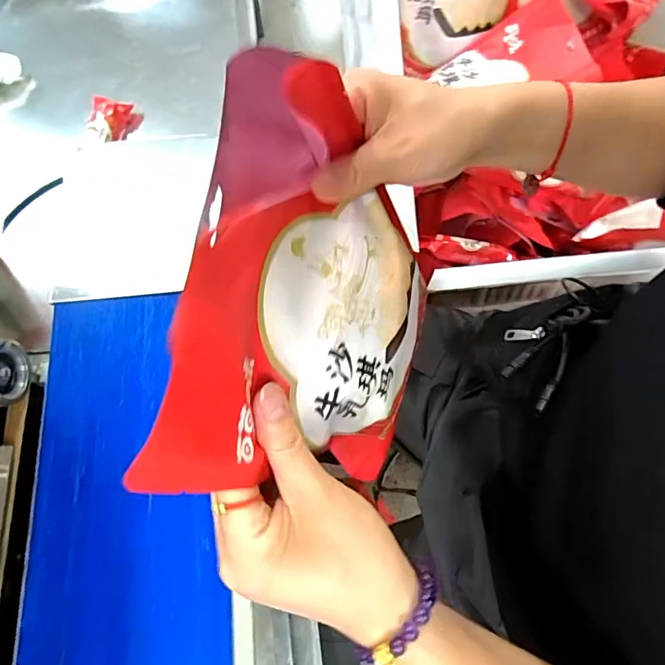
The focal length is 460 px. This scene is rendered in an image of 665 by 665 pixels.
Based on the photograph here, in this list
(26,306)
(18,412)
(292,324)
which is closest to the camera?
(292,324)

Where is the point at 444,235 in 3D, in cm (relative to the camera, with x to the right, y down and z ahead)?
(15.0, -13.1, 61.5)

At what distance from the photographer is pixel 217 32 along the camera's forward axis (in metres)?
0.665

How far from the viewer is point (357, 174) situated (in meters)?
0.243

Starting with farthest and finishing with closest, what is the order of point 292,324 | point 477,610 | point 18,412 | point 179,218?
point 179,218 → point 477,610 → point 18,412 → point 292,324

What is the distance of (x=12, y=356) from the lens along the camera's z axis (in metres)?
0.341

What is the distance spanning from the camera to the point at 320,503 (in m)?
0.213

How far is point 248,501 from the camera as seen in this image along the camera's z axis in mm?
205

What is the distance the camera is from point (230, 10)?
26.55 inches

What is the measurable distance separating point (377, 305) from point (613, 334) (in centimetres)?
13.3

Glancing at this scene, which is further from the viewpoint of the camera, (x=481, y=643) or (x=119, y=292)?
(x=119, y=292)

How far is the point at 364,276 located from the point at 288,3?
1627 millimetres

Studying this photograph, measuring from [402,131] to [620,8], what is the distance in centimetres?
47.2

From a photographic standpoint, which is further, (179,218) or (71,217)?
(179,218)

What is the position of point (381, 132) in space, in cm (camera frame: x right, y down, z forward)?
(2.7, -10.9, 24.9)

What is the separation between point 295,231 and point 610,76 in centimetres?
64.8

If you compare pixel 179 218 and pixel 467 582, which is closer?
pixel 467 582

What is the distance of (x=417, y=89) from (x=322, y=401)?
0.180 m

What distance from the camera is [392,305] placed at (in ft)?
0.923

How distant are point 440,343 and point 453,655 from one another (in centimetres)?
32.4

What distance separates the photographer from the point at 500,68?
563 millimetres

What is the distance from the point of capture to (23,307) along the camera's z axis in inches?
22.87

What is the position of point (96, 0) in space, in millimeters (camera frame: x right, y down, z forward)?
(-358, -504, 695)
